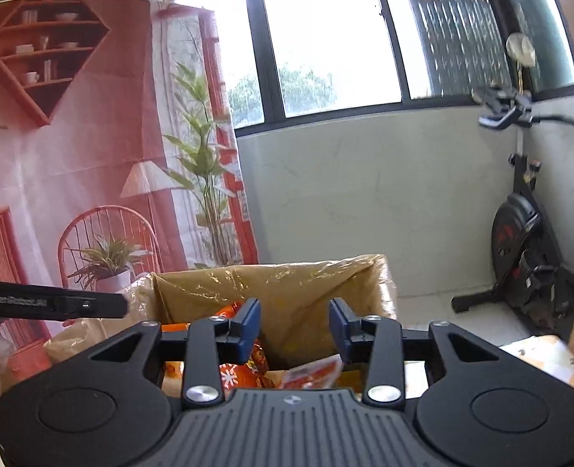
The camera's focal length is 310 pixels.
Checking: how far is point (438,135) from my camera right now?
That's 1.35 m.
how far is point (438,135) from point (378,200) in real life
0.46 m or so.
Distance from camera to point (206,50) minus distance to point (70,190): what is it?
0.39 m more distance.
Tell me how far into the scene point (213,41) sits, measured from the camera.
1.28 m.
how much further back is point (378,200) compared to point (82,272)
The gap is 0.60 m.
Point (213,41) to point (70,190), how far?
~0.96 m
